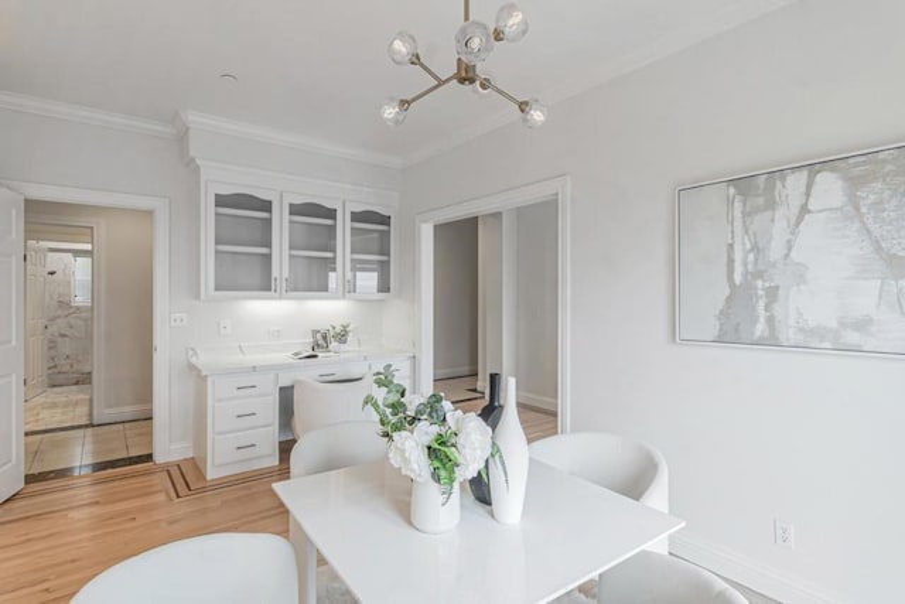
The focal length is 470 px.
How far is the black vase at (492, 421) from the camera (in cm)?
137.6
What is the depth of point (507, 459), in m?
1.252
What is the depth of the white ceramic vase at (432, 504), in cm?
120.6
